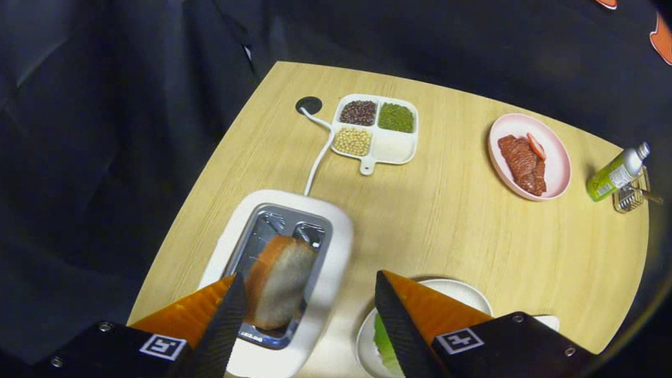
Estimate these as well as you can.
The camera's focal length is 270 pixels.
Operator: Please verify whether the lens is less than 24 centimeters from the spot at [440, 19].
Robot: No.
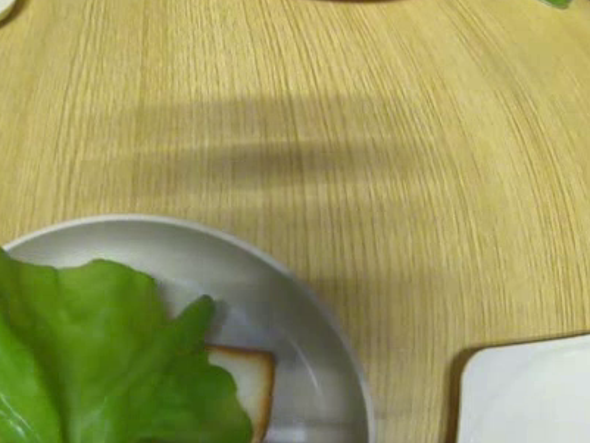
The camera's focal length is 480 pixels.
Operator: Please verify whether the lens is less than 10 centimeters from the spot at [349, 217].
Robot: No.
